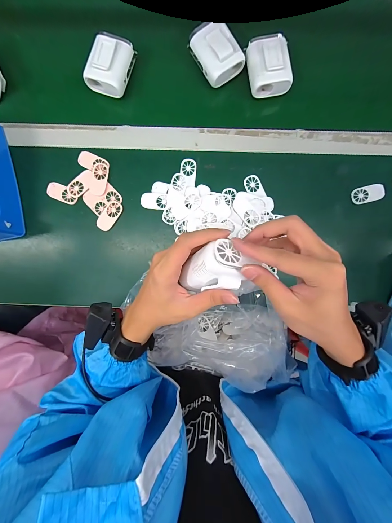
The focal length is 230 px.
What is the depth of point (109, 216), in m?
0.43
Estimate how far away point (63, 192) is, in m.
0.43
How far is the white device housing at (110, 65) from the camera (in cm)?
39.8
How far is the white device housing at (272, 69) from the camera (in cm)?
39.1
